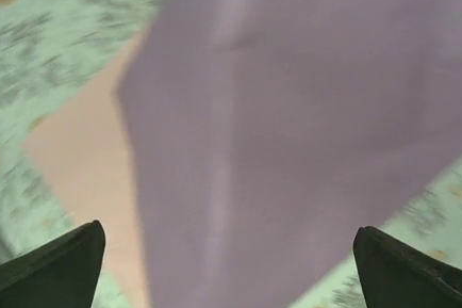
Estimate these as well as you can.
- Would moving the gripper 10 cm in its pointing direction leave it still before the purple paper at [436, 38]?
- yes
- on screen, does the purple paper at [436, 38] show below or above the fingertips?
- above
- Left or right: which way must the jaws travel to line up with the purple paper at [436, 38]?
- right
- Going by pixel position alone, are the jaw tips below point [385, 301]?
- no
